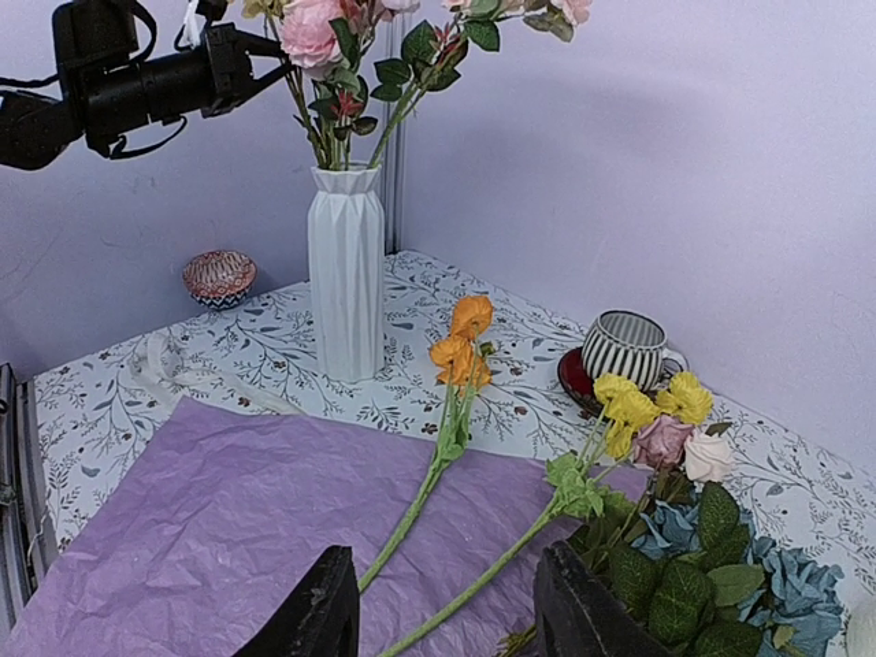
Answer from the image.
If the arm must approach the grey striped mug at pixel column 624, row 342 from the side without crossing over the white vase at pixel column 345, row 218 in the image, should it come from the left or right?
Right

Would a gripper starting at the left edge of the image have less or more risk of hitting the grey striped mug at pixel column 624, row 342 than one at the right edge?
Less

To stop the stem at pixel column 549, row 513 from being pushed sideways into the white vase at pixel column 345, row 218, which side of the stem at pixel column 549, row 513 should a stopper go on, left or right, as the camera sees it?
Left

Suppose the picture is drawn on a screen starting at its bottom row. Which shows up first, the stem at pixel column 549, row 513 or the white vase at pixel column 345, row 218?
The stem

